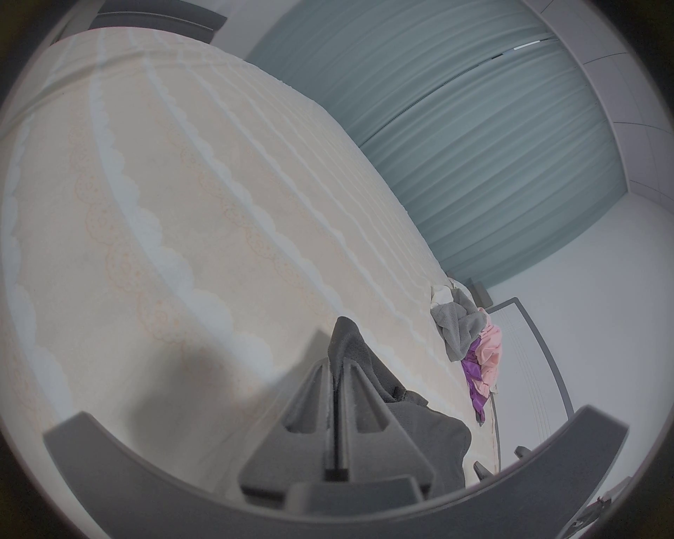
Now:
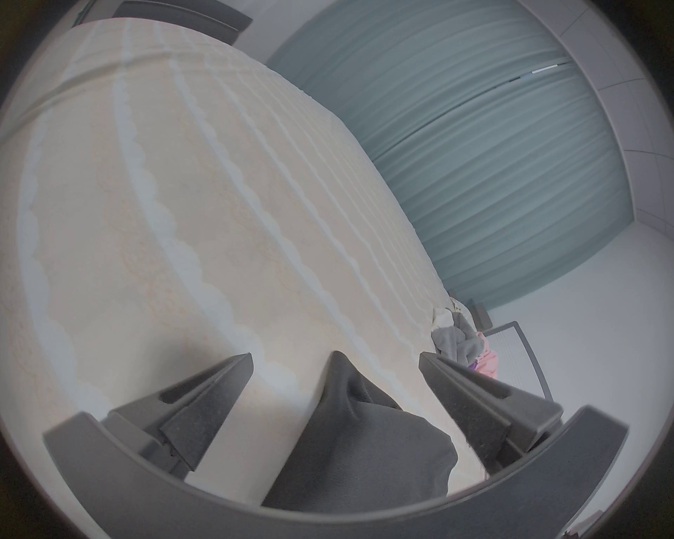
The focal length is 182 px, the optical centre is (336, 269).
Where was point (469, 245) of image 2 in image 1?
[465, 224]
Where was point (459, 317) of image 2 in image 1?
[459, 293]
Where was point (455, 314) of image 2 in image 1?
[454, 290]
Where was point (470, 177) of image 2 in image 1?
[460, 155]
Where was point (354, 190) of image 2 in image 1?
[338, 169]
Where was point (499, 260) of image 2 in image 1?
[495, 237]
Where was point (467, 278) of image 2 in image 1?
[464, 258]
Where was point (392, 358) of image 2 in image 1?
[389, 334]
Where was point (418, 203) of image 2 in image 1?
[409, 184]
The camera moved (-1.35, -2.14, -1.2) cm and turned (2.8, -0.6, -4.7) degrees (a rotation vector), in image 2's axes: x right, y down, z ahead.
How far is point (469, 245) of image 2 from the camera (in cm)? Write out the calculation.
Match in image 1: (465, 224)
Lens distortion: too large to triangulate
Depth ~ 128.7 cm
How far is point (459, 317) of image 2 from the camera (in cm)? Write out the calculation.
Match in image 1: (459, 293)
Lens distortion: too large to triangulate
Depth ~ 49.0 cm
